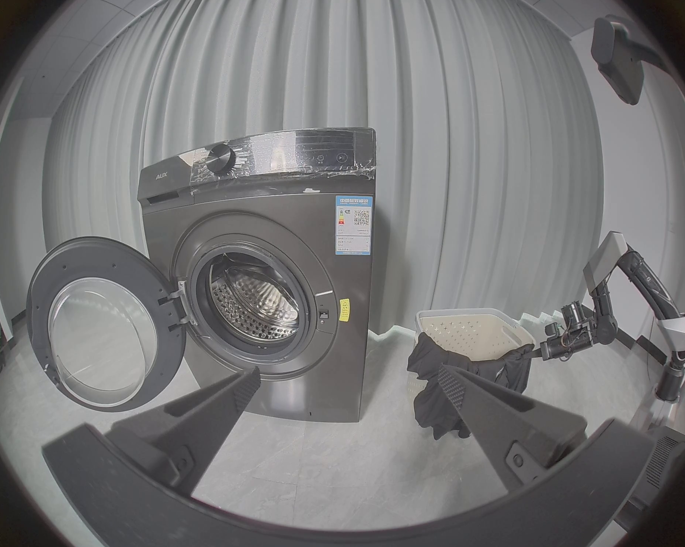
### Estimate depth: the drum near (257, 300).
20.3 in

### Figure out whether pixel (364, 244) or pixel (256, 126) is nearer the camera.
pixel (364, 244)

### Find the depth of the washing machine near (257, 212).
13.8 in

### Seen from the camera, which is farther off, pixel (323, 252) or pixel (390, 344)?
pixel (390, 344)

